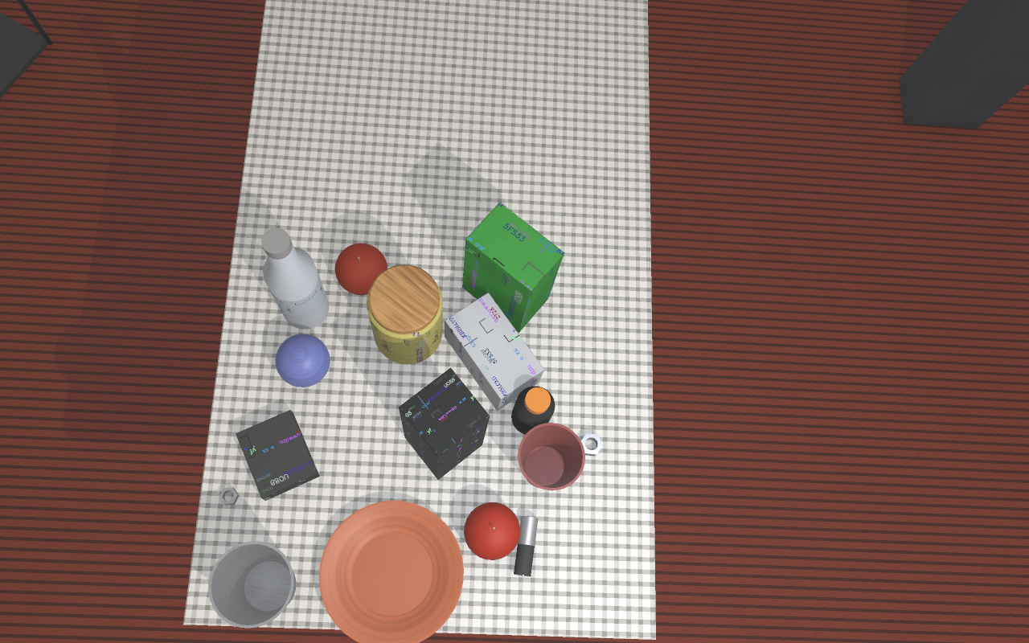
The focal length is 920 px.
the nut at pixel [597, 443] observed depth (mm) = 1166
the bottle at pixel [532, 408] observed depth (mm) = 1080
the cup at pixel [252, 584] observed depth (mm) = 1093
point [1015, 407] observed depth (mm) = 1972
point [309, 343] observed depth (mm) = 1126
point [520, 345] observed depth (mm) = 1133
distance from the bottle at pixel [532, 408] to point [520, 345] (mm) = 91
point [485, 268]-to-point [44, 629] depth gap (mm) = 598
